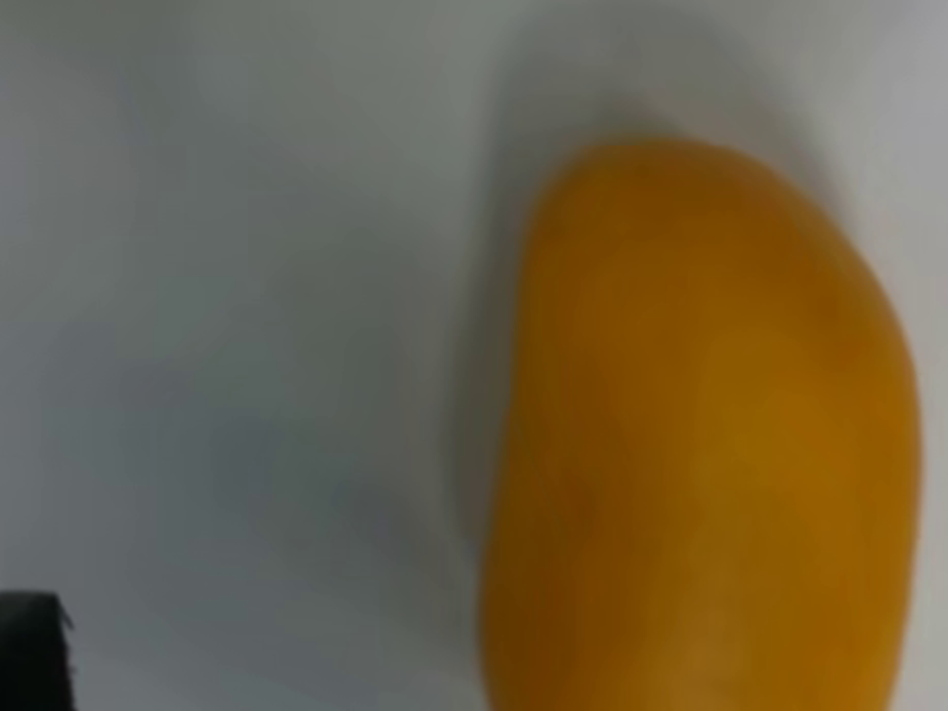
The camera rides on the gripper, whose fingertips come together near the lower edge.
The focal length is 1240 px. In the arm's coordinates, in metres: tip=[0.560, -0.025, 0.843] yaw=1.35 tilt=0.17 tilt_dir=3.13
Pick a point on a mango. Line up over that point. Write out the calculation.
Mango: at (697, 496)
Spot straight below the gripper: (532, 494)
Error right in the picture ≈ 0.022 m
Error up in the picture ≈ 0.004 m
Picture right, in the arm's axes = (cos(yaw), sin(yaw)) = (cos(1.35), sin(1.35)) = (0.219, 0.976)
Picture up, in the arm's axes = (-sin(yaw), cos(yaw)) = (-0.976, 0.219)
Move = error right * picture right + error up * picture up = 0.022 * (0.219, 0.976) + 0.004 * (-0.976, 0.219) = (0.001, 0.022) m
Goal = tip + move = (0.560, -0.025) + (0.001, 0.022) = (0.561, -0.003) m
Distance to move = sqrt(0.001^2 + 0.022^2) = 0.022 m
Lined up before the move (within 0.02 m)? 0.022 >= 0.02, so no
